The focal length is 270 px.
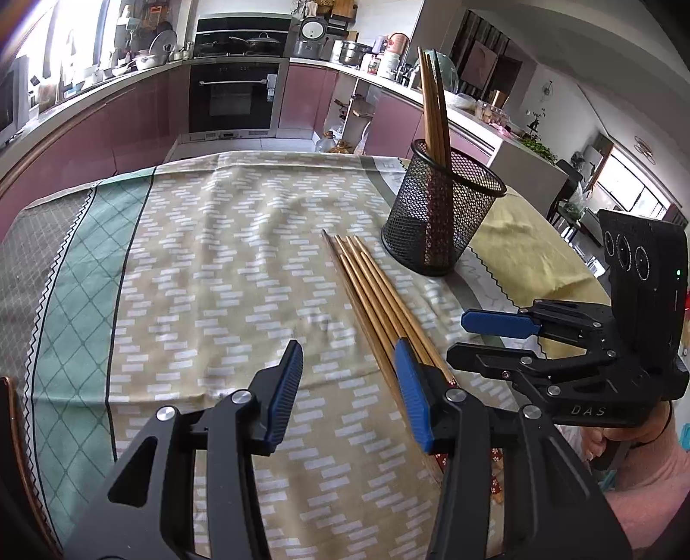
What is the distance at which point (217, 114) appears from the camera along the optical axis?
1.743 metres

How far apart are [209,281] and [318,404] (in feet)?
0.372

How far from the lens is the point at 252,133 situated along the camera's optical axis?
2020 millimetres

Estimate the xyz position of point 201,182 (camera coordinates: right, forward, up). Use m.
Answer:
(-0.161, 0.246, 0.106)

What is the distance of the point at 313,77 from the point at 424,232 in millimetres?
2325

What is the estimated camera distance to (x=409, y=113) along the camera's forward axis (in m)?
0.988

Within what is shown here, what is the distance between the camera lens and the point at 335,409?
13.8 cm

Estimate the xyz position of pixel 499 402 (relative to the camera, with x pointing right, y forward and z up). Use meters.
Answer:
(0.114, 0.161, -0.093)

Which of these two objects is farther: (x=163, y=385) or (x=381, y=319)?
(x=381, y=319)

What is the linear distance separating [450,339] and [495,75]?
445.0 cm

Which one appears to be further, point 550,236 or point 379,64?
point 379,64

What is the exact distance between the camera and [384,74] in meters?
1.388

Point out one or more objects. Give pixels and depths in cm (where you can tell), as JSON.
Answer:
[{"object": "tablecloth", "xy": [194, 280], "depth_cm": 16.8}, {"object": "black mesh cup", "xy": [440, 216]}, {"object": "oven", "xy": [235, 97], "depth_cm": 169.2}]

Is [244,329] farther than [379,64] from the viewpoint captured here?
No

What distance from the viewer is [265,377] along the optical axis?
90mm

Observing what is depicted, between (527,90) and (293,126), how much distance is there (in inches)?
160.32

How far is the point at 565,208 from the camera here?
5.667 ft

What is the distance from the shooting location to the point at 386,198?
1.022 feet
